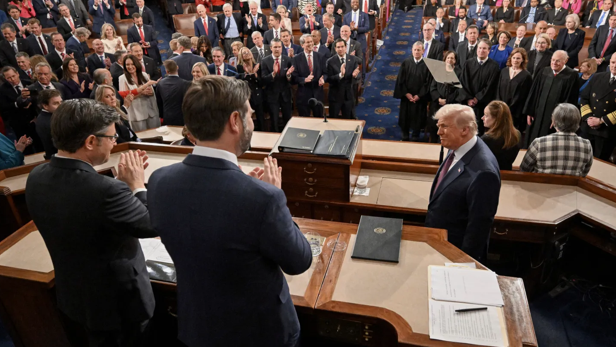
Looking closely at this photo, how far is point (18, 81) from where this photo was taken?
5252mm

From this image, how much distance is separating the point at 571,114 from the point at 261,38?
4562 mm

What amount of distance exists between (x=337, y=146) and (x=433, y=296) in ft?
5.04

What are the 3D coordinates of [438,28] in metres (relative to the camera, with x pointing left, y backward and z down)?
(-2.41, -8.11, -2.67)

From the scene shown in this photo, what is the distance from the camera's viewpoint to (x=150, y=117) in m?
5.42

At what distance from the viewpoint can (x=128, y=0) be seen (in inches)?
388

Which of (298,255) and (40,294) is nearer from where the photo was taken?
(298,255)

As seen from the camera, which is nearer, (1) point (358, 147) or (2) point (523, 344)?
(2) point (523, 344)

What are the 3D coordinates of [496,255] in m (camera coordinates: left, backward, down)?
(-1.48, -3.46, 0.64)

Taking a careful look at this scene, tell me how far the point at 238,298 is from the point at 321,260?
30.7 inches

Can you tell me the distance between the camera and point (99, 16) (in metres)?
9.10

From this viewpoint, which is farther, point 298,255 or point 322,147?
point 322,147

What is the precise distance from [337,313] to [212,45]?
7.25 m

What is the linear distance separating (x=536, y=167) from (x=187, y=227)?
120 inches

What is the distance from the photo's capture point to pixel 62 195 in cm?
166

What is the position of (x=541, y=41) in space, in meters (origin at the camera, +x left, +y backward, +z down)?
(-3.00, -5.67, -1.70)

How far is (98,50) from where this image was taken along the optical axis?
658 cm

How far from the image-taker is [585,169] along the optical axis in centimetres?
339

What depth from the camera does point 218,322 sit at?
1.44 metres

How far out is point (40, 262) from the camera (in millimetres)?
2248

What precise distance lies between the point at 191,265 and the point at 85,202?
1.95 ft

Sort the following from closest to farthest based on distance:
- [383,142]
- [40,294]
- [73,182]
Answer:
[73,182] < [40,294] < [383,142]

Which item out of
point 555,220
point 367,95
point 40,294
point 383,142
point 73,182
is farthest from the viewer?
point 367,95
